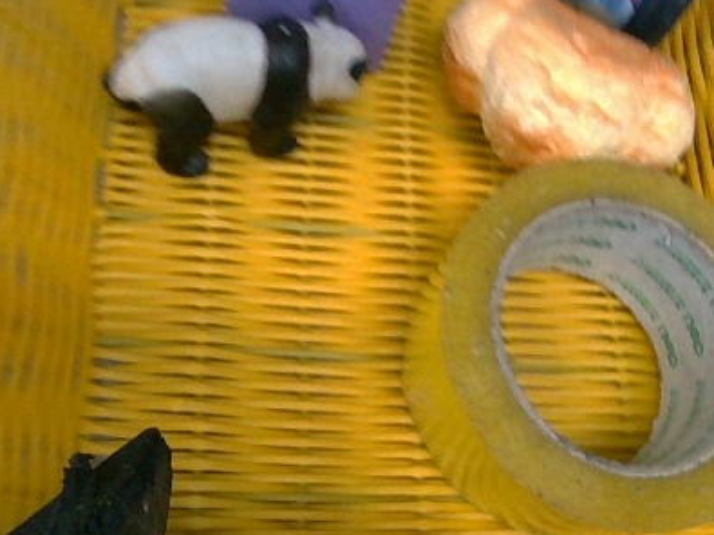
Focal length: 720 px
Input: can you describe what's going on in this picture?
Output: a yellow woven basket or tray holds a toy panda, a big roll of clear tape and a lumpy orange-tan item. bits of a purple thing and something dark show along the top edge. a dark object, probably part of the gripper, pokes in at the bottom left.
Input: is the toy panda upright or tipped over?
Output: upright, on its feet
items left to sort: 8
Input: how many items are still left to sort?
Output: there are 8 items left to sort.
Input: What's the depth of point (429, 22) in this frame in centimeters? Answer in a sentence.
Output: Along the camera's viewing axis, point (429, 22) is 29.5 centimeters out.
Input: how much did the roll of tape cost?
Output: can't tell from the photo
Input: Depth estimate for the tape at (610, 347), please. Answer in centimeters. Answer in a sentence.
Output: Seen from the camera, the tape at (610, 347) lies at a depth of 25.1 centimeters.
